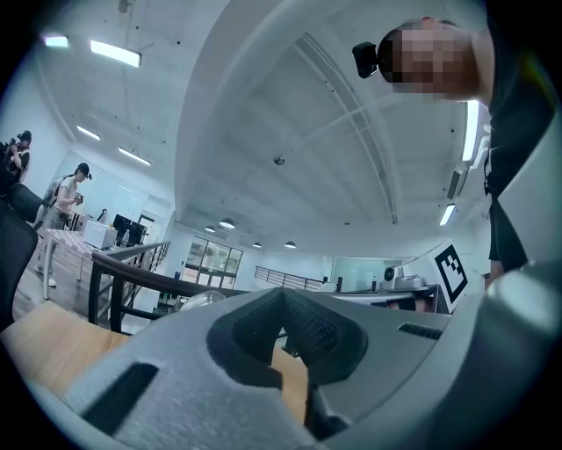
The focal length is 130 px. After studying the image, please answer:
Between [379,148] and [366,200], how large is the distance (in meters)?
2.261

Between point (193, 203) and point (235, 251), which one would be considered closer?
point (193, 203)

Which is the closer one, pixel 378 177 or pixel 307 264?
pixel 378 177

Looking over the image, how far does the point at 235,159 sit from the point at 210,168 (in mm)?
1141

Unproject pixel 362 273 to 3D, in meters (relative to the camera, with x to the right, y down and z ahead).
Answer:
(4.028, 2.512, 5.854)

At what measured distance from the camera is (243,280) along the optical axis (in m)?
8.148

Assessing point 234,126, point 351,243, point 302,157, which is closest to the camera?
point 234,126

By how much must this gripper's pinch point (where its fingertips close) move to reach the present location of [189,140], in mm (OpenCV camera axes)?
(-972, -925, 964)

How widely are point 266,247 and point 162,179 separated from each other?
6556 mm

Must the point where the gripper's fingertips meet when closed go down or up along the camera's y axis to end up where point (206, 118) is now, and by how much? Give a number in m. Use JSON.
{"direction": "up", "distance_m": 0.953}

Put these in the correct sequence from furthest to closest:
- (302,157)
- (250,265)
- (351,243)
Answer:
(250,265) > (351,243) > (302,157)

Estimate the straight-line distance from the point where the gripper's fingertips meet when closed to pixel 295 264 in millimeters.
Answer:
7577

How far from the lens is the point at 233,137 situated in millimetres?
2653

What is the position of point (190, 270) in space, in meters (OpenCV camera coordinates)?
(-5.487, 2.767, 6.749)

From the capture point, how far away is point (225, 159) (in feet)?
11.020

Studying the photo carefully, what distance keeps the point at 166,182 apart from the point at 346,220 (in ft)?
24.621

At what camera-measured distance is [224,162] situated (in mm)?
3465

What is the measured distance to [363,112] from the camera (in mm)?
1410

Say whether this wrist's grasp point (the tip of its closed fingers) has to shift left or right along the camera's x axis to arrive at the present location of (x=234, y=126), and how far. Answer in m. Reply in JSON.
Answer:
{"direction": "left", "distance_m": 1.014}

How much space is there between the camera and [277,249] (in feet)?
25.700

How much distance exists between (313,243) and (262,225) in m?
3.067

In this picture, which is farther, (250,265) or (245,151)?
(250,265)

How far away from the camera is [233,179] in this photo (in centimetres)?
418.7

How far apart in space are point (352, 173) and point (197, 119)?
129.87 inches

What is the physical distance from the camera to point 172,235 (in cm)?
613.8

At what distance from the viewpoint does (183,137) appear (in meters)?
1.034

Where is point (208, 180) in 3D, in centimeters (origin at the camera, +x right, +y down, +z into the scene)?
(-272.7, -161.0, 442.1)
